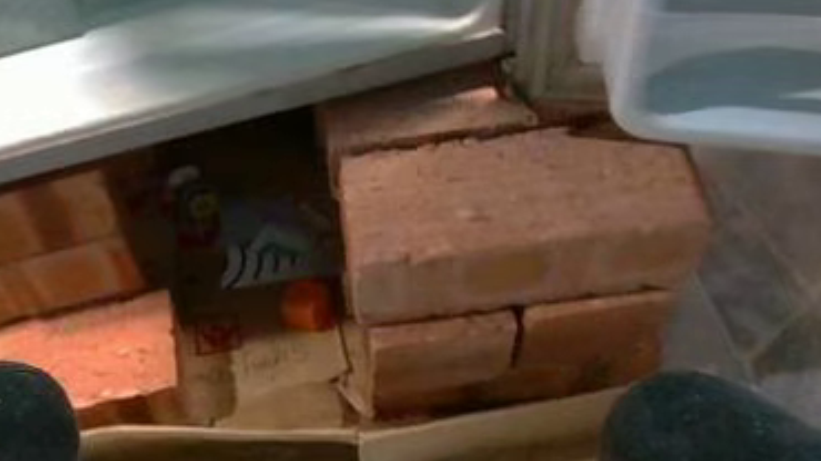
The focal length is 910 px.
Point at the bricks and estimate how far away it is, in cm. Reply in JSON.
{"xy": [518, 227], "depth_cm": 53.1}
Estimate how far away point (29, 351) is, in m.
0.691
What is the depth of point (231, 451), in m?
0.671
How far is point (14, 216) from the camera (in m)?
0.622
